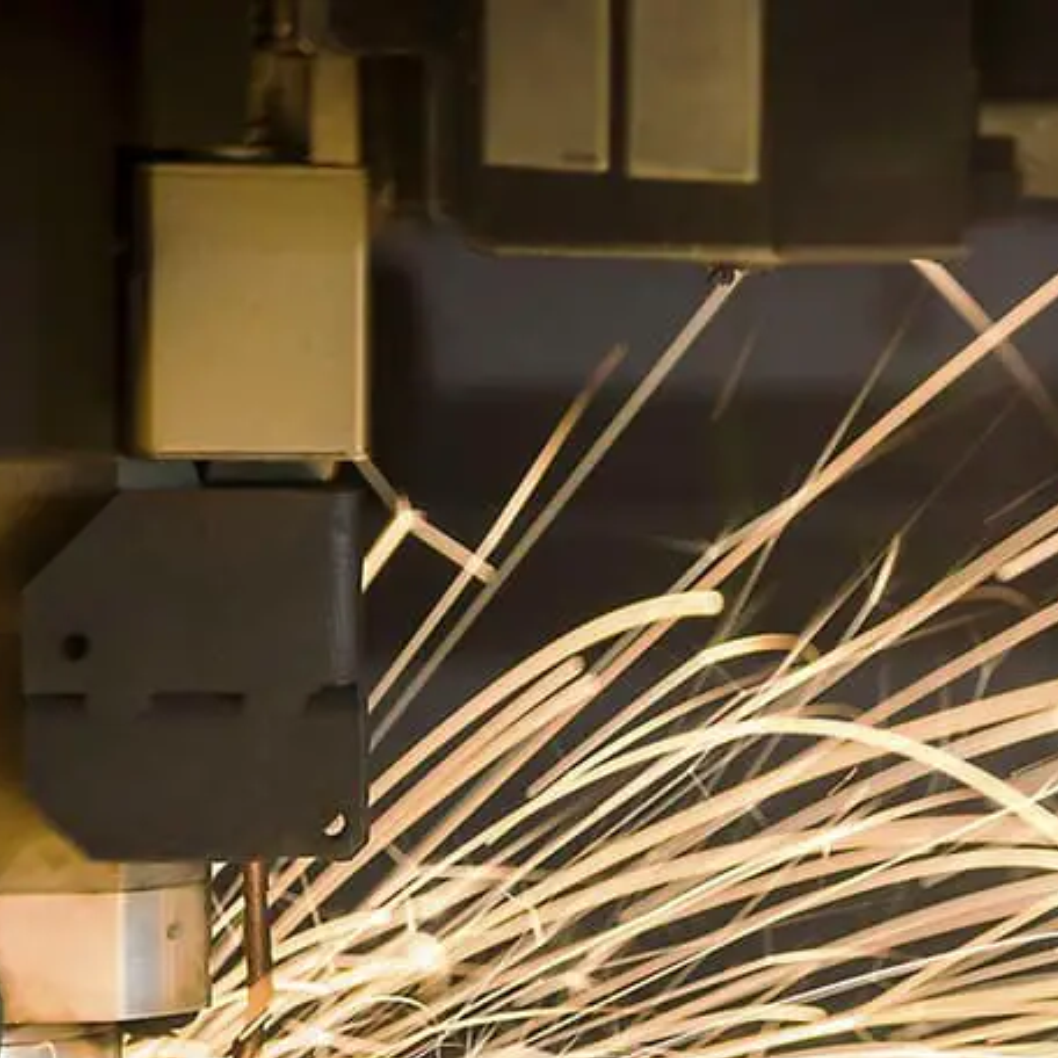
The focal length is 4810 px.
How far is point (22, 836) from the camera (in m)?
0.77
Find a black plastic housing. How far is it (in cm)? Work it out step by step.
Pixel: (200, 678)
Edges: (158, 859), (247, 486)
Size in pixels = √((247 − 158)² + (859 − 486)²) = 383 px
Actual size ≈ 6.0 cm
Distance = focal length × actual size ÷ size in pixels = 4810 × 6.0 ÷ 383 = 75.4 cm
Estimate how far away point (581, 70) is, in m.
0.68
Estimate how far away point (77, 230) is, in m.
0.71
